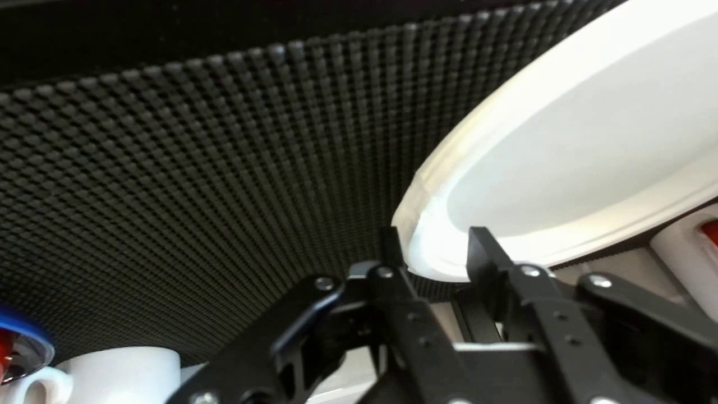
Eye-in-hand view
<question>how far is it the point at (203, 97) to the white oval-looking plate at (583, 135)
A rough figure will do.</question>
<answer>15cm</answer>
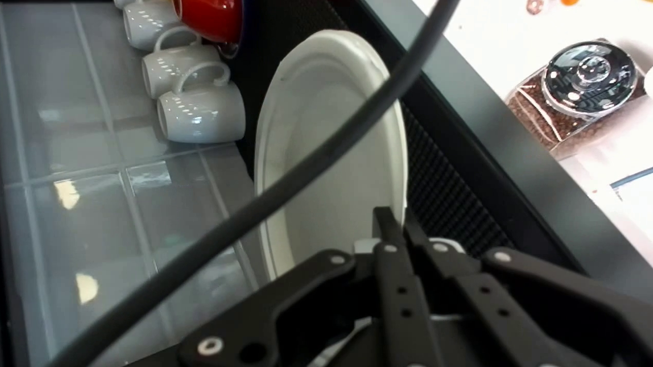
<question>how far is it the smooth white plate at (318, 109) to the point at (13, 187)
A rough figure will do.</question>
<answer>44cm</answer>
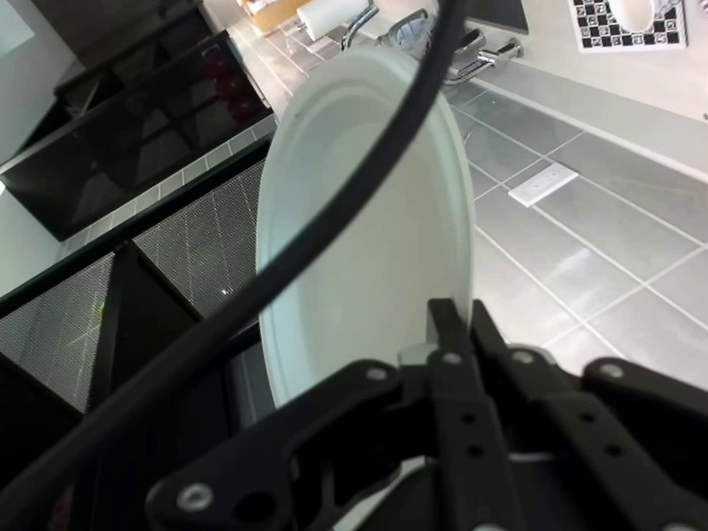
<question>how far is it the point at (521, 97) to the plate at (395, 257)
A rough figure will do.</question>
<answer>117cm</answer>
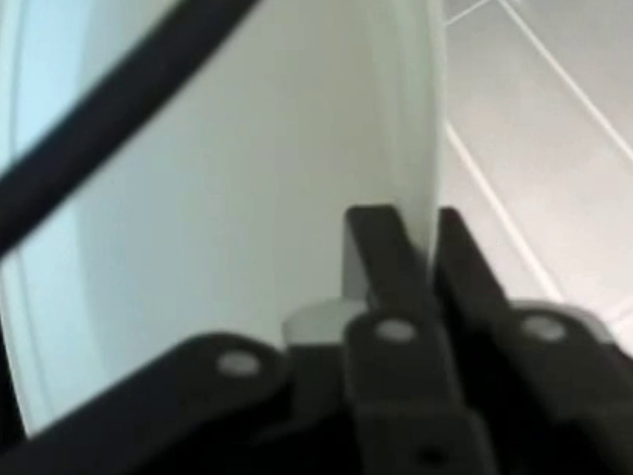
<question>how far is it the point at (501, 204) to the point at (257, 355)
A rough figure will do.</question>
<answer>81cm</answer>
